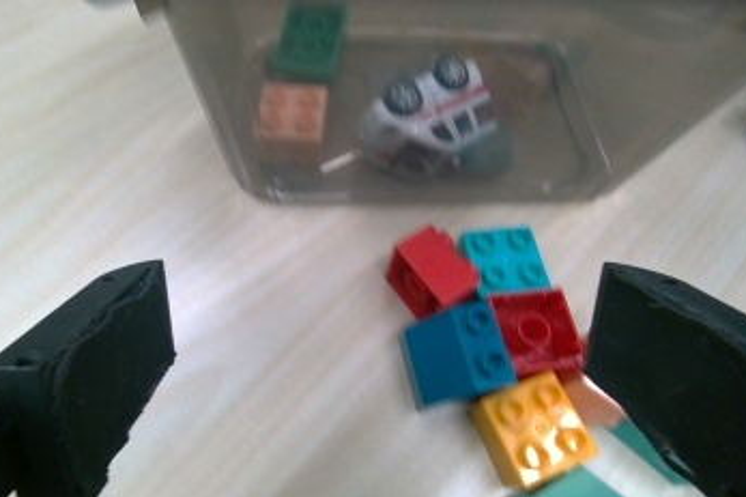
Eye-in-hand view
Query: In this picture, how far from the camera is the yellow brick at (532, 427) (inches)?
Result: ~6.6 inches
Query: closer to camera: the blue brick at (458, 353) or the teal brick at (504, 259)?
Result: the blue brick
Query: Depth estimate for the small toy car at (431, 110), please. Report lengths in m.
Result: ~0.164 metres
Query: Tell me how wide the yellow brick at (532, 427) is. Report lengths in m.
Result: ~0.035 metres
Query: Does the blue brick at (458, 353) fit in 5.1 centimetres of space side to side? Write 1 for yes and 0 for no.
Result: 1
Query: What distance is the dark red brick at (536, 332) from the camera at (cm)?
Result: ~18.6 centimetres
